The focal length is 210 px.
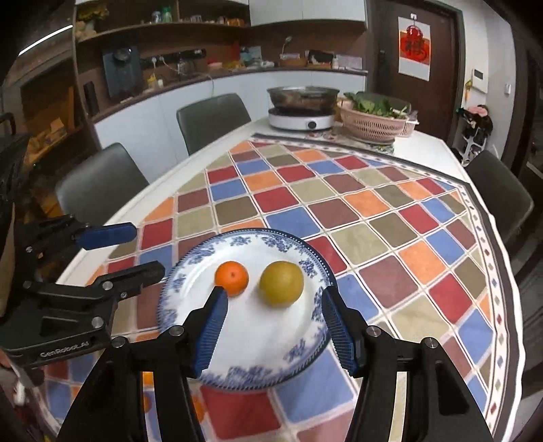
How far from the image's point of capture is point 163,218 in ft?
1.200

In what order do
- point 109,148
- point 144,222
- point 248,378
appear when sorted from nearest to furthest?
point 248,378
point 144,222
point 109,148

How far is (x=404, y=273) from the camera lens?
244mm

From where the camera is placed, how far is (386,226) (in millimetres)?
309

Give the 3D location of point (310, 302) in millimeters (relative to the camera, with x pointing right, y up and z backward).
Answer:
(41, -76, -224)

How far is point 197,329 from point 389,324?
21.3cm

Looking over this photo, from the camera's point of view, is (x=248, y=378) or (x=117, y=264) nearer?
(x=248, y=378)

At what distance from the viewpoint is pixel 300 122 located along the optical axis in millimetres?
600

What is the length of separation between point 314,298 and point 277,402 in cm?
12.2

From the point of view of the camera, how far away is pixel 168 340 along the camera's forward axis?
6.6 cm

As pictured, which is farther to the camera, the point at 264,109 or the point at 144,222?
the point at 264,109

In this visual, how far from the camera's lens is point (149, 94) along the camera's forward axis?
725mm

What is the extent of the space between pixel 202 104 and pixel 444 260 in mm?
952

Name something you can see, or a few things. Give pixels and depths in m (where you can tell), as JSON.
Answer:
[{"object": "plate", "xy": [190, 272], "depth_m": 0.261}, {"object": "poster", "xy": [414, 49]}]

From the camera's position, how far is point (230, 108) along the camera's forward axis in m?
0.818

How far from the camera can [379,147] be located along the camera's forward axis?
1.814ft

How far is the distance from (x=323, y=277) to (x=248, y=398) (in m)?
0.160

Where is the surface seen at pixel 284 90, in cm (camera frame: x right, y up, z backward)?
(3.3, 47.7, -57.9)
